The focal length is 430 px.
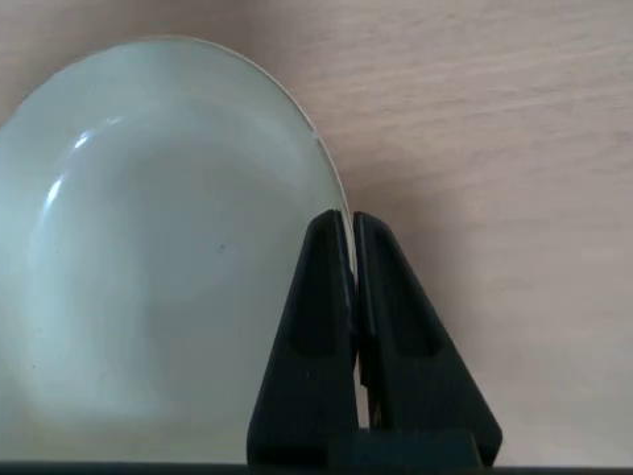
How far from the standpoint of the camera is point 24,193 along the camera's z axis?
165 mm

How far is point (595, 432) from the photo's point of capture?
0.138 m

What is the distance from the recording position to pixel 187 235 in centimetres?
15.8

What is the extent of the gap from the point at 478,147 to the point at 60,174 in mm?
158

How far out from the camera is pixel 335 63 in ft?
0.528

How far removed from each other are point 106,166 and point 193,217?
1.66 inches

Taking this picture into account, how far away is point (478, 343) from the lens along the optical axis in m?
0.148

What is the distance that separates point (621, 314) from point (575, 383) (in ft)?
0.088

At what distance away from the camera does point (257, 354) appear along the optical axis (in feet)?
0.485

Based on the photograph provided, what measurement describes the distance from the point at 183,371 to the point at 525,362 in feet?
0.388

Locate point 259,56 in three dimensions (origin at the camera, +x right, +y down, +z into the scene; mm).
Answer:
(-22, -71, 168)

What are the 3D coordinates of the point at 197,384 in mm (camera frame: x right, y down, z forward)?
(-42, 52, 152)

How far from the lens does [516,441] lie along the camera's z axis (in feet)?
0.467

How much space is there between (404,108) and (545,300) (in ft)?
0.269

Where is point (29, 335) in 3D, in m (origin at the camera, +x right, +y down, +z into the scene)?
(-0.107, 0.037, 0.159)

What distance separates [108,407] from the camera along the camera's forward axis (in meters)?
0.154

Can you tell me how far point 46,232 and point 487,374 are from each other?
0.172 meters

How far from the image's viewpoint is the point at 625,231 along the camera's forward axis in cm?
14.0
